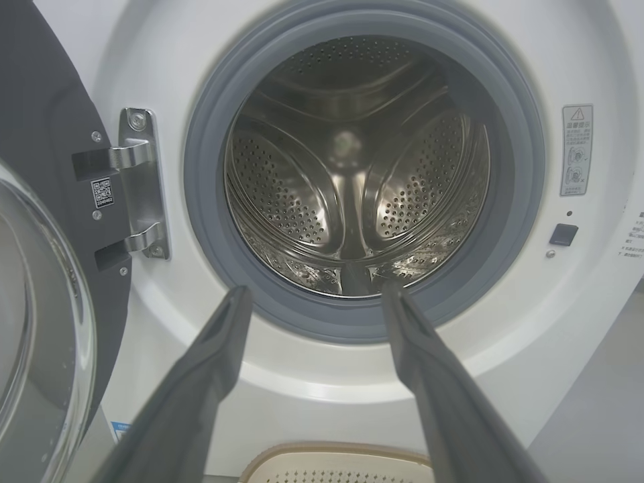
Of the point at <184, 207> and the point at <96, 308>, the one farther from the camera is the point at <184, 207>.
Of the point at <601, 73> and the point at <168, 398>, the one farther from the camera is the point at <601, 73>.
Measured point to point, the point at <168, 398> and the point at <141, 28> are 28.9 centimetres apart.
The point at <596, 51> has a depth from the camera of 25.1 centimetres.
